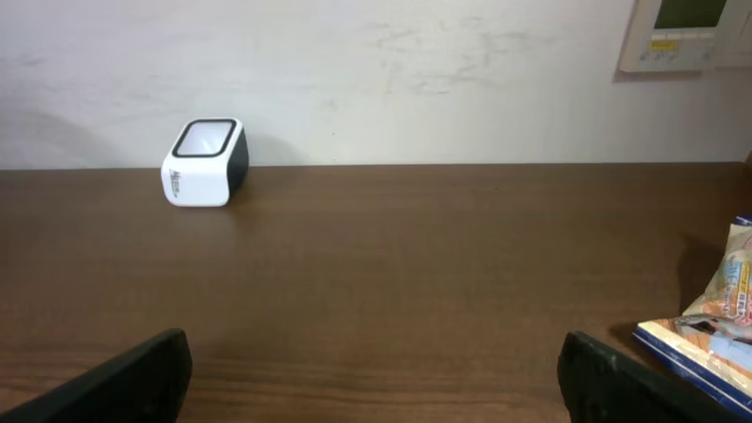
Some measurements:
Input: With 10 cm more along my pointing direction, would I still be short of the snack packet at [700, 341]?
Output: yes
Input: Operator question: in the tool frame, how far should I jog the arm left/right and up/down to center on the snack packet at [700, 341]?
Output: 22.8 cm right, then 12.2 cm down
